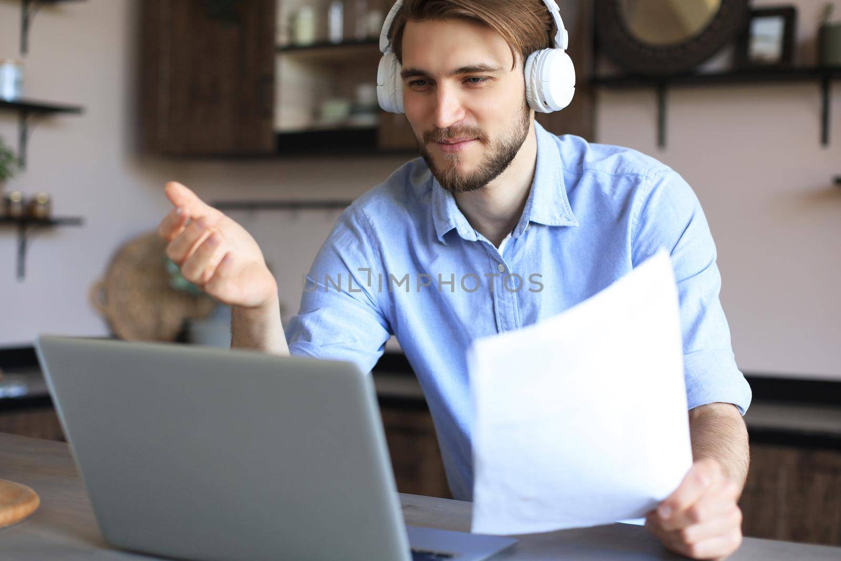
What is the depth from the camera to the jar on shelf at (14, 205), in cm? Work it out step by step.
Opposite edges: (13, 191), (13, 216)
Actual span across the line of sight ≈ 9.0 cm
Span in pixels = 216 − 191 = 25 px
Focal length ≈ 870 px
Depth = focal length × actual span / span in pixels = 870 × 9.0 / 25 = 313.2 cm
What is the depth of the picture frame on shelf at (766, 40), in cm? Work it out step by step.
Opposite edges: (766, 7), (766, 66)
Actual span across the line of sight ≈ 17.9 cm
Span in pixels = 66 − 7 = 59 px
Depth = focal length × actual span / span in pixels = 870 × 17.9 / 59 = 263.9 cm
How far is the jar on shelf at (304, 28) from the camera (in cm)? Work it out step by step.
Opposite edges: (303, 5), (303, 45)
Actual span across the line of sight ≈ 15.3 cm
Span in pixels = 45 − 5 = 40 px
Depth = focal length × actual span / span in pixels = 870 × 15.3 / 40 = 332.8 cm
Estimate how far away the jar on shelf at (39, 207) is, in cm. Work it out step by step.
Opposite edges: (39, 192), (39, 219)
Actual span across the line of sight ≈ 9.4 cm
Span in pixels = 219 − 192 = 27 px
Depth = focal length × actual span / span in pixels = 870 × 9.4 / 27 = 302.9 cm
